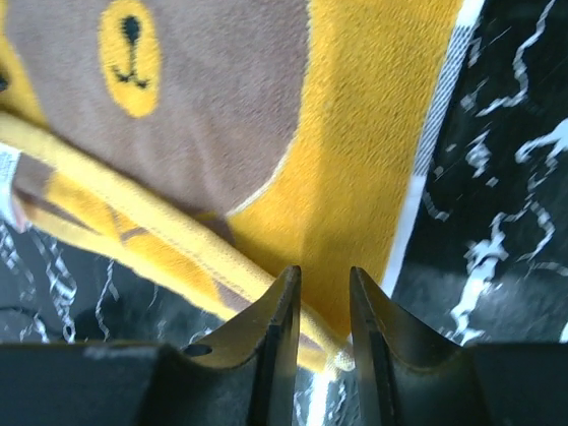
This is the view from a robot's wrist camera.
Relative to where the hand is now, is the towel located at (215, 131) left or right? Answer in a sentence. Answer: I'd say left.
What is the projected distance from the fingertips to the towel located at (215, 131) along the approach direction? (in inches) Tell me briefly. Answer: Estimated 2.0 inches.
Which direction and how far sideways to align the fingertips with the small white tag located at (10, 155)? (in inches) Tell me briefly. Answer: Close to 6.4 inches left.
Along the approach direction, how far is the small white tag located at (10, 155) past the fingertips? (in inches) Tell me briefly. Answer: 3.1 inches along the approach axis.
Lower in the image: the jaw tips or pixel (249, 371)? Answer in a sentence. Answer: Pixel (249, 371) is lower in the image.
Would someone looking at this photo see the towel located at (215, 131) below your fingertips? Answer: No.
